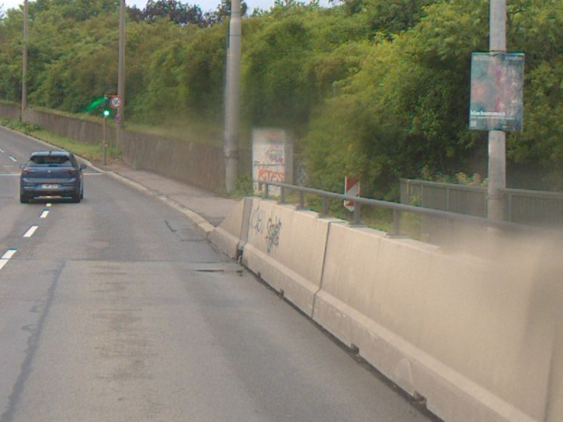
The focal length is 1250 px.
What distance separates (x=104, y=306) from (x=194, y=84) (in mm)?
37595

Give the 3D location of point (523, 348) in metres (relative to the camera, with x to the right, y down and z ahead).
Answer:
(1.23, 0.67, 6.62)

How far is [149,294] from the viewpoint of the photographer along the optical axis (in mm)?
13516

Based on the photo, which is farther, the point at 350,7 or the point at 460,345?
the point at 350,7

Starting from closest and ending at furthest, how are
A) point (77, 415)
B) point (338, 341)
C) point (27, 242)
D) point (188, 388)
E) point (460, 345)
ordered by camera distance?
point (77, 415) < point (460, 345) < point (188, 388) < point (338, 341) < point (27, 242)

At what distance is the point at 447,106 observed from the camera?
24.3 meters

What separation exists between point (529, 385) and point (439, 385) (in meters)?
1.37

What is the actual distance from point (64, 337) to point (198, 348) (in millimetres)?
1132

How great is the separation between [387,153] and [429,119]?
1030 millimetres

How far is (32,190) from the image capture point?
35411mm

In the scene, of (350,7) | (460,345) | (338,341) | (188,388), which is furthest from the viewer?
(350,7)

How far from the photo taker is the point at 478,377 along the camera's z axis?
7249 millimetres

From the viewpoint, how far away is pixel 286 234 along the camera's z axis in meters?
14.9

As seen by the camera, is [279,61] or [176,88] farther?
[176,88]

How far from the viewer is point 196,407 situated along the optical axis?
7626mm

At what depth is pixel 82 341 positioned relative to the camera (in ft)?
33.4

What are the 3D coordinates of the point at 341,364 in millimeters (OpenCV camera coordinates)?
(437, 1087, 9451)

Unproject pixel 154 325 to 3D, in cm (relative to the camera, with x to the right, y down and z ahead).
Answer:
(-113, 97, 1117)

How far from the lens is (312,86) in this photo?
38.7 m

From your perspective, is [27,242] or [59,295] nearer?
[59,295]

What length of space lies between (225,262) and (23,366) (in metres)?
8.93

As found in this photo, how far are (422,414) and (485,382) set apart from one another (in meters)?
0.67

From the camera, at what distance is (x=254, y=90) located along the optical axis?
40.9 metres
